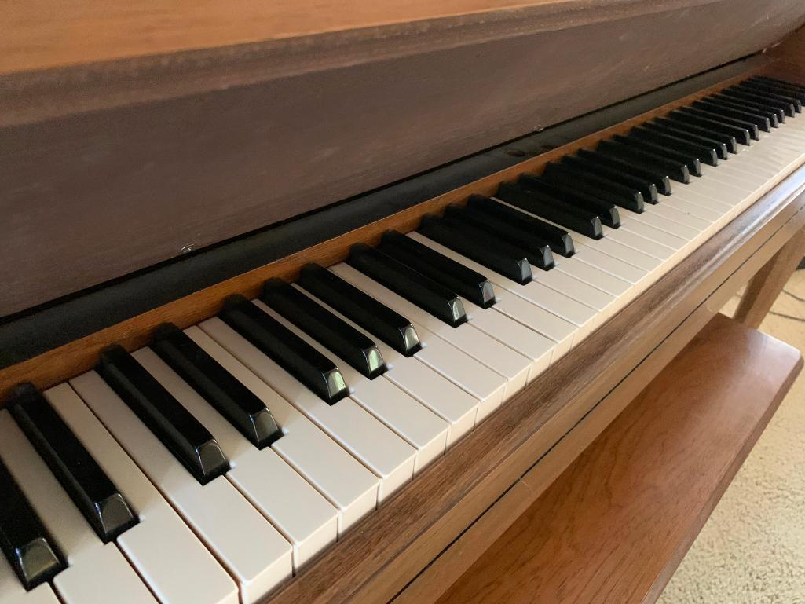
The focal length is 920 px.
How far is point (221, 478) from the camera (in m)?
0.421
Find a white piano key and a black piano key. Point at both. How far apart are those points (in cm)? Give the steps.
White piano key: at (257, 472), depth ~ 42.4 cm
Black piano key: at (71, 464), depth ~ 41.2 cm
Difference in the image plane ~ 8.2 cm
Depth difference = 42.4 - 41.2 = 1.2 cm
Distance = sqrt(difference in the image plane**2 + depth difference**2) = sqrt(8.2**2 + 1.2**2) = 8.3 cm
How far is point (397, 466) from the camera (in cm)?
43.5
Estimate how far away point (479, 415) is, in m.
0.486
